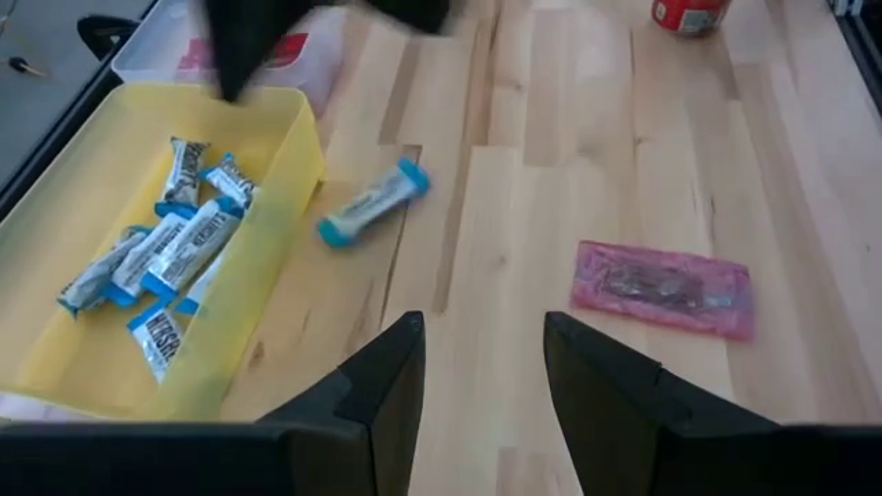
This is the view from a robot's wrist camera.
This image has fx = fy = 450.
gap between jaw tips and the blue-and-white candy? -> 258mm
